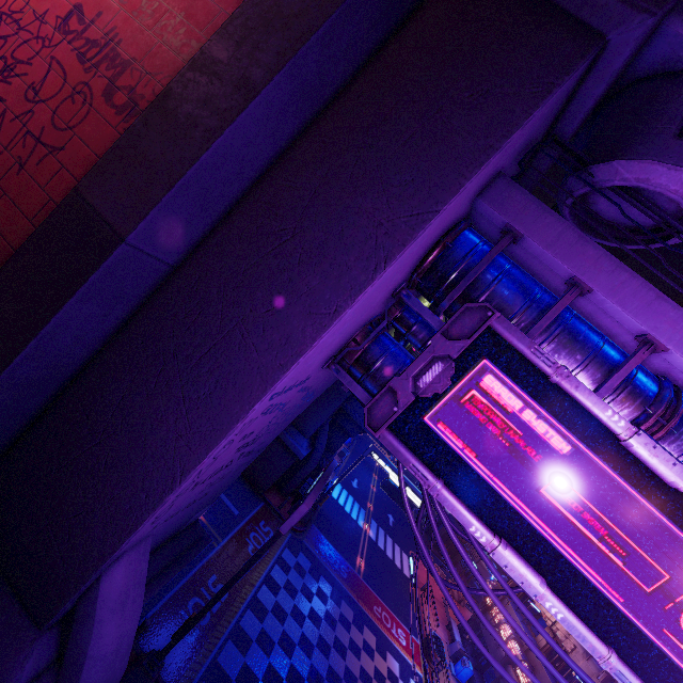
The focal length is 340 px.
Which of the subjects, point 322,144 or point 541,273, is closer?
point 322,144

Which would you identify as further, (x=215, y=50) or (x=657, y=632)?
(x=657, y=632)

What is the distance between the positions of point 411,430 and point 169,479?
4.20m

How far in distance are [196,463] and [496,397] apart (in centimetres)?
513

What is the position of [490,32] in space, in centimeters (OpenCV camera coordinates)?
(242, -503, 555)

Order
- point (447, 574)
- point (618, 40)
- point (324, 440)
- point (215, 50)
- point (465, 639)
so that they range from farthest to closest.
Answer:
1. point (447, 574)
2. point (465, 639)
3. point (324, 440)
4. point (618, 40)
5. point (215, 50)

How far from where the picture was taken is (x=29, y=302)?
4914 millimetres

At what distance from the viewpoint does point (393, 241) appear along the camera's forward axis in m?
5.43

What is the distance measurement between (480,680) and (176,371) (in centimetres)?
3109

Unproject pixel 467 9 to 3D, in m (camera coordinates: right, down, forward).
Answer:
(2.09, -5.50, 5.65)

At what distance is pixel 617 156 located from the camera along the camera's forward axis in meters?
5.97

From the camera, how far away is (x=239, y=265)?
578 cm

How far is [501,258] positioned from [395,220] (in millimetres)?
2641

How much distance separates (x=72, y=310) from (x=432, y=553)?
151ft

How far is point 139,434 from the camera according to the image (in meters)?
5.73

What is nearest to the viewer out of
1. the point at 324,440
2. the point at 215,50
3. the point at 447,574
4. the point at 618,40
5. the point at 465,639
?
the point at 215,50

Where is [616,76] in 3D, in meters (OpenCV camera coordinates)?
(4.87, -4.70, 6.05)

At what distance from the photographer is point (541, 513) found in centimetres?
575

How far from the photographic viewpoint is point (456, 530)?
8.27 metres

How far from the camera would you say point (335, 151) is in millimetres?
5738

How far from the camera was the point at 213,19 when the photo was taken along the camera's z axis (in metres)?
5.32

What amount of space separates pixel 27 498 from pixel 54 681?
306 centimetres

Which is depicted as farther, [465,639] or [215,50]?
[465,639]
